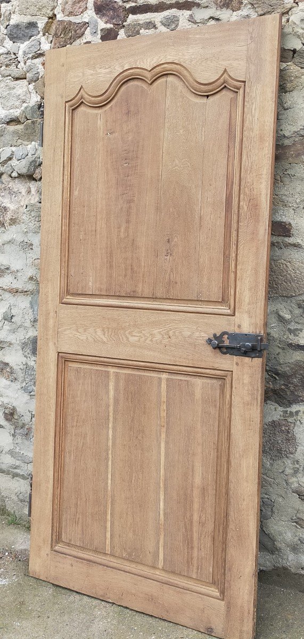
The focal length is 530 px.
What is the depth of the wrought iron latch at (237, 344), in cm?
205.7
